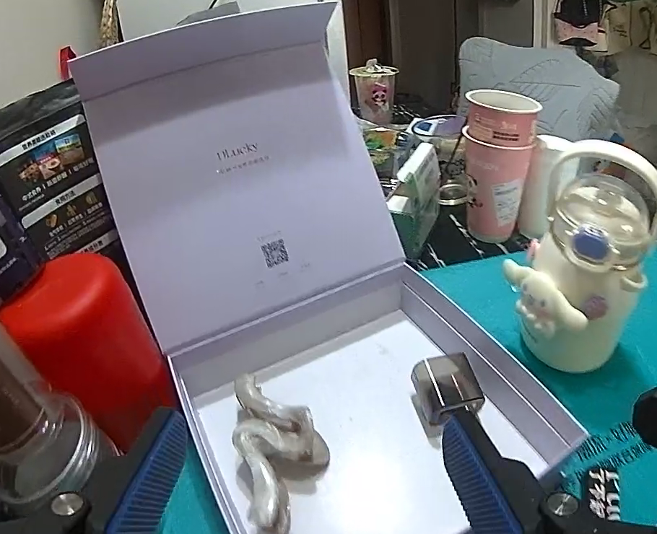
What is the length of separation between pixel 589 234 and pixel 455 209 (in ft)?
1.095

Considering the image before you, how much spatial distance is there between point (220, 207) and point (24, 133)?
17.5cm

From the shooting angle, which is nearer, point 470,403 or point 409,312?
point 470,403

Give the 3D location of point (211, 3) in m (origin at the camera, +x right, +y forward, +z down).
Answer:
(-0.245, 0.819, -0.580)

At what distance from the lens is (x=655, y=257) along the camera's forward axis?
1.474ft

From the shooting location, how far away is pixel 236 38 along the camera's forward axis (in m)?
0.328

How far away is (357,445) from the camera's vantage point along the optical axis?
30.7cm

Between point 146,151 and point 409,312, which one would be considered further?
point 409,312

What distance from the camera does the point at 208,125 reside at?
340 mm

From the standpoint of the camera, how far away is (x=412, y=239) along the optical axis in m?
0.469

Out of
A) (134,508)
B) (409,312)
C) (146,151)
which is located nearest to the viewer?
(134,508)

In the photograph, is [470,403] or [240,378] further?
[240,378]

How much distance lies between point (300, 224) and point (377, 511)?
227 millimetres

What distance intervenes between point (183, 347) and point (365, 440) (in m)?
0.156

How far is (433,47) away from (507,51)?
2.662 meters

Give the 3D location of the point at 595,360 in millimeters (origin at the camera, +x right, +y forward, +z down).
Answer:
(229, 323, 76)

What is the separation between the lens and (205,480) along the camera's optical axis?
29.3 cm

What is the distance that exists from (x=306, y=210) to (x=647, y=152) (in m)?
2.127

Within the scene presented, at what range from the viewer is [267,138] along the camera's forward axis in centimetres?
35.6

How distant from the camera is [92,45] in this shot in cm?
81.9

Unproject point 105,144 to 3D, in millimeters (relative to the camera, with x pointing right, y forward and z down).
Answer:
(-176, 312, -100)

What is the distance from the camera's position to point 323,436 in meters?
0.315

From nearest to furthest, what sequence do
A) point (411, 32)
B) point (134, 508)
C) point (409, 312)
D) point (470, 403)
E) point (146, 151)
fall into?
point (134, 508) → point (470, 403) → point (146, 151) → point (409, 312) → point (411, 32)
